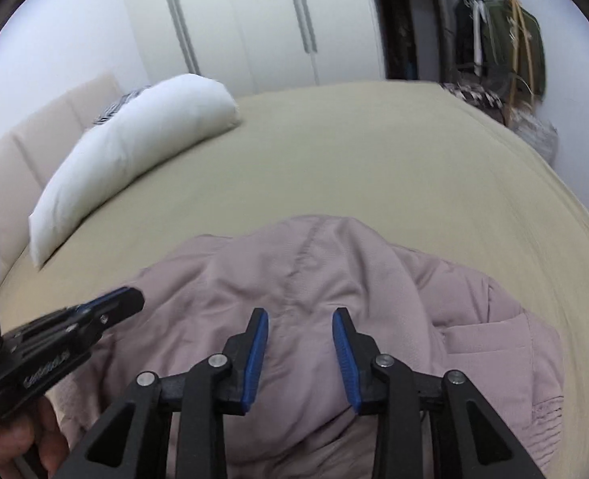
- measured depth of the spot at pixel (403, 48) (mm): 2839
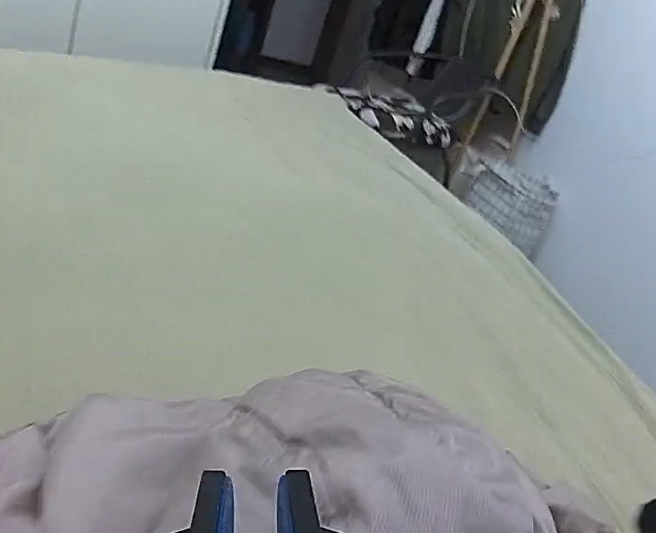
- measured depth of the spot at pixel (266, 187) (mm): 869
